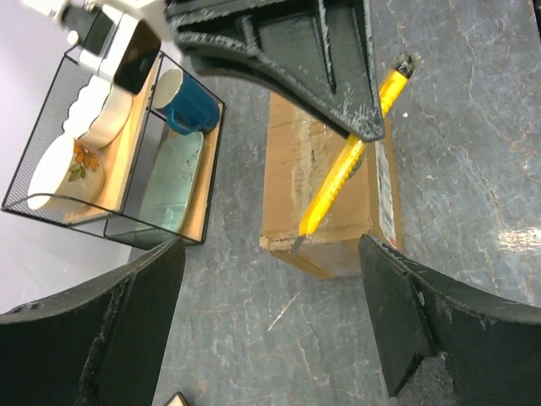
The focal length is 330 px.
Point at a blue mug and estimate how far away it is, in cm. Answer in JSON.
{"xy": [183, 101], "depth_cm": 56.1}
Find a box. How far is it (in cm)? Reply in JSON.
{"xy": [303, 148], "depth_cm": 33.9}
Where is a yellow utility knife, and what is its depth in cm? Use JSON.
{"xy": [397, 78], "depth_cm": 18.6}
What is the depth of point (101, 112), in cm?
48.5
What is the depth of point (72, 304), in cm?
7.8
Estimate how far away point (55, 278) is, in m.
0.59
